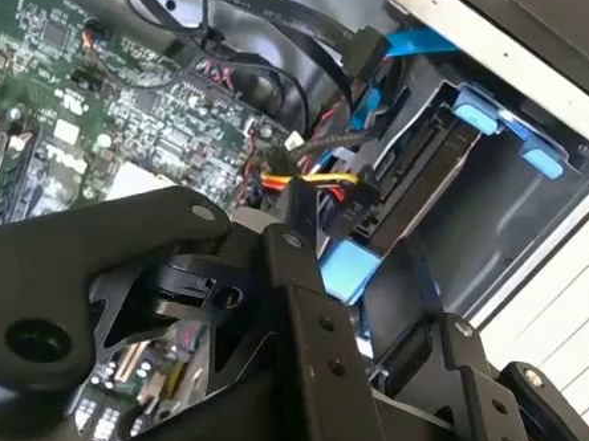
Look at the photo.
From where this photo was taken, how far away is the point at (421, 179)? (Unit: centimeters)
20.5 centimeters
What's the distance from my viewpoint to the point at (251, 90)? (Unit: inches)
13.2 inches
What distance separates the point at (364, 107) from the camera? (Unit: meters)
0.250 meters
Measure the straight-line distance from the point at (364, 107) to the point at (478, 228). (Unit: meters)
0.080 meters
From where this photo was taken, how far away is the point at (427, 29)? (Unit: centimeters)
17.6 centimeters
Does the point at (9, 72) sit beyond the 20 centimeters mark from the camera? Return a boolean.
True
